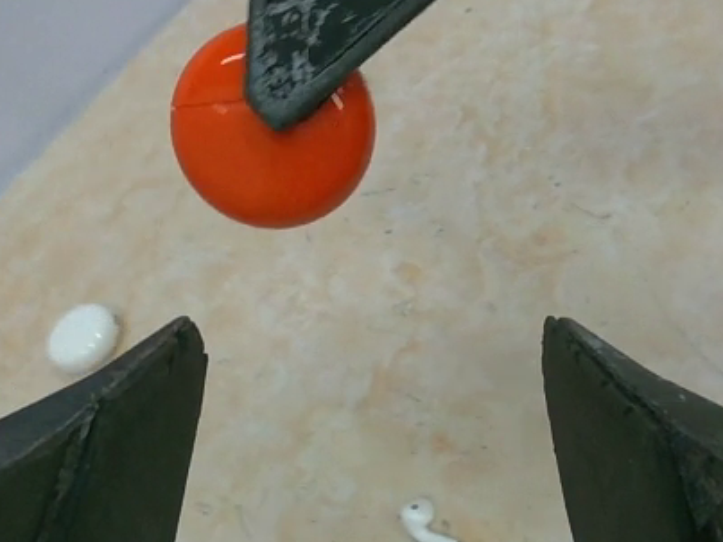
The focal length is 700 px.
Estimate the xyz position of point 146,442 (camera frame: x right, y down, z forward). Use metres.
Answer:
(-0.034, 0.027, 0.113)

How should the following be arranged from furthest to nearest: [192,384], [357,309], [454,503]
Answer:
1. [357,309]
2. [454,503]
3. [192,384]

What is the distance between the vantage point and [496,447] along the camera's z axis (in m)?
0.342

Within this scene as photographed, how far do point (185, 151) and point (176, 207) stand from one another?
0.392m

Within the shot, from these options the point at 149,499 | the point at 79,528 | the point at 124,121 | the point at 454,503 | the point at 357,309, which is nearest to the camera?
the point at 79,528

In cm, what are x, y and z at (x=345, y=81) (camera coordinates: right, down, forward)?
(-0.3, -4.0, 14.9)

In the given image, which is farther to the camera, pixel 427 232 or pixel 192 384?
pixel 427 232

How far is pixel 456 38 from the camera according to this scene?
0.556 m

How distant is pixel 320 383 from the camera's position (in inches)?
15.71

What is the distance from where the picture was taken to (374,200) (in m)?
0.475

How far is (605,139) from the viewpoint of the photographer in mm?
438

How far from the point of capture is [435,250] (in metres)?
0.430

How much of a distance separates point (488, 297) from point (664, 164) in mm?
134

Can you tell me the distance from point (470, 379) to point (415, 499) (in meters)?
0.069

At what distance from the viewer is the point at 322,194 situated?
0.163 meters

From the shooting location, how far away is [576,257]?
0.393 meters

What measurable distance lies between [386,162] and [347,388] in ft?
0.581

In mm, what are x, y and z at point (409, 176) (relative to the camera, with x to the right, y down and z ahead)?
(33, -64, 477)

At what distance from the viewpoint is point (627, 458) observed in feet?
0.325

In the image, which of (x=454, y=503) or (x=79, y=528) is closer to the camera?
(x=79, y=528)

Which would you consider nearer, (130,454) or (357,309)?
(130,454)

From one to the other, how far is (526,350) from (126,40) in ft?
1.825

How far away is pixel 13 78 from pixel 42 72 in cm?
2.9
